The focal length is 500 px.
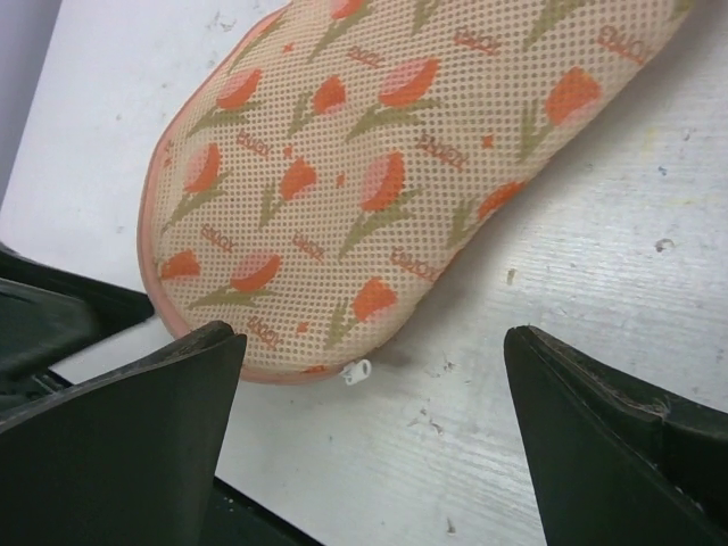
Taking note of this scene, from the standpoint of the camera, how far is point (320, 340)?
0.722ft

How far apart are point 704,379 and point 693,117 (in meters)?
0.104

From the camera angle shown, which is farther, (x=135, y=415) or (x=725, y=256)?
(x=725, y=256)

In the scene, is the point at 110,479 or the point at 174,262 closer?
the point at 110,479

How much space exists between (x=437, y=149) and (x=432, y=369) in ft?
0.339

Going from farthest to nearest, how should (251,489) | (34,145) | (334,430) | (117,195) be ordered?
(34,145), (117,195), (251,489), (334,430)

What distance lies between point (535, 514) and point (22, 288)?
211 millimetres

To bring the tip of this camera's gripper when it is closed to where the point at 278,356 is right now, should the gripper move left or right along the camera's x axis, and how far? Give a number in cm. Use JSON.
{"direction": "left", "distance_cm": 4.1}

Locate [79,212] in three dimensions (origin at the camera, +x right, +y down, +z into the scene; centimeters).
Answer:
(-27.8, -6.0, 48.9)

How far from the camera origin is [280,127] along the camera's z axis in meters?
0.250

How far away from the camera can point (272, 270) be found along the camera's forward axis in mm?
242

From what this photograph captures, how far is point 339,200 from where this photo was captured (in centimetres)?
22.6

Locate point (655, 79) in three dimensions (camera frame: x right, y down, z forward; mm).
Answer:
(124, -82, 203)

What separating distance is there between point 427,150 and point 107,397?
0.155 meters

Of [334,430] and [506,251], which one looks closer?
[506,251]

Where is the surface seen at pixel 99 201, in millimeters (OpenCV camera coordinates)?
(-247, -67, 468)

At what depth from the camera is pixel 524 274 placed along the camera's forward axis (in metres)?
0.220

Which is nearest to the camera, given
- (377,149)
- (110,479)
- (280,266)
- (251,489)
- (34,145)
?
(110,479)

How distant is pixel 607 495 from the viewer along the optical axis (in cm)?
8.3

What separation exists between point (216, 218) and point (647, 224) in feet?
0.665

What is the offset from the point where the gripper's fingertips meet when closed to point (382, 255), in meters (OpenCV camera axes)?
(0.006, -0.026, 0.063)

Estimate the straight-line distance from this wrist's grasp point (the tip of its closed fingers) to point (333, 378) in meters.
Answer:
0.129

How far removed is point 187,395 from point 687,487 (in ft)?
0.308

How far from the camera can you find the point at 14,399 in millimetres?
416

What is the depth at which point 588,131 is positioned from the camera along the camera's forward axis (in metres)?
0.216

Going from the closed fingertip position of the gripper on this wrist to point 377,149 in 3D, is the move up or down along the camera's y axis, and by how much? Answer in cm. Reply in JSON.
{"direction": "up", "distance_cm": 7.2}

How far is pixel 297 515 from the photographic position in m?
0.267
